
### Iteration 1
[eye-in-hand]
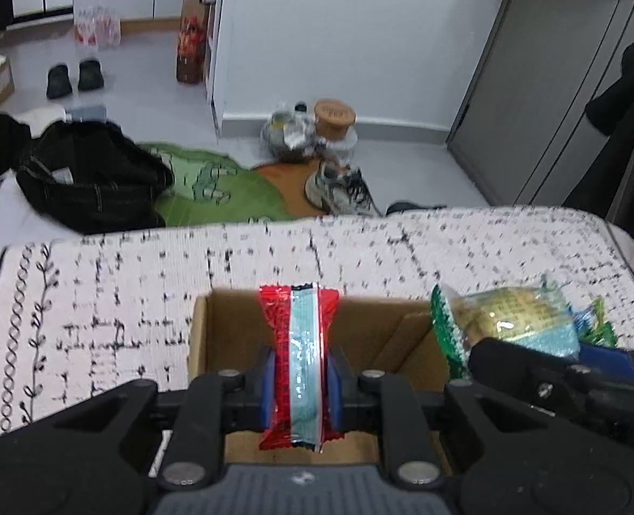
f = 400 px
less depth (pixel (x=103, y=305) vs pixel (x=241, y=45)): pixel (x=103, y=305)
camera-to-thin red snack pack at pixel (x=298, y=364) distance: 13.8 cm
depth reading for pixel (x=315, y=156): 126.1 cm
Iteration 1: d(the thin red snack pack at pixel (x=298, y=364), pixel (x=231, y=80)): 126.8 cm
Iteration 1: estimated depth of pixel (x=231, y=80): 121.0 cm

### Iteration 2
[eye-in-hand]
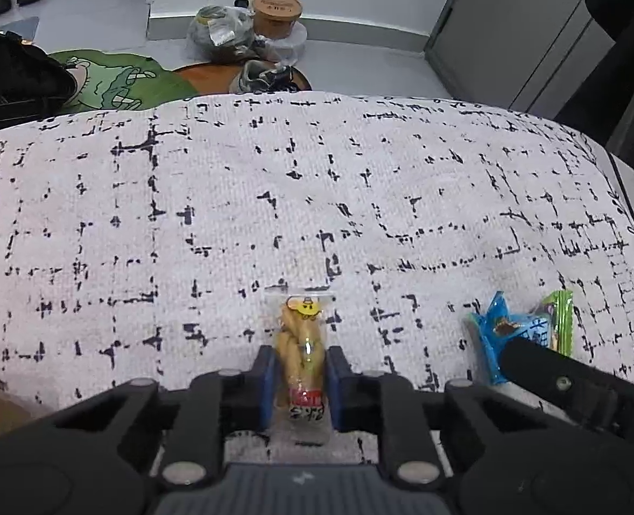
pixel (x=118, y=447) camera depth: 6.2 cm
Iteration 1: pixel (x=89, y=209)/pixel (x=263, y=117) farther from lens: pixel (x=263, y=117)
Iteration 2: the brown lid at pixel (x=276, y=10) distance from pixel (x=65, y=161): 92.9 cm
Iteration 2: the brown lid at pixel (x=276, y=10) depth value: 90.2 cm
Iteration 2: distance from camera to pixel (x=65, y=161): 18.7 cm
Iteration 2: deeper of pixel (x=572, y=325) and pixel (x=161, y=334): pixel (x=572, y=325)
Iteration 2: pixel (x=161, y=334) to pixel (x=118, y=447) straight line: 10.5 cm
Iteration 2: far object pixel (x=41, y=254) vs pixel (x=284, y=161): pixel (x=284, y=161)
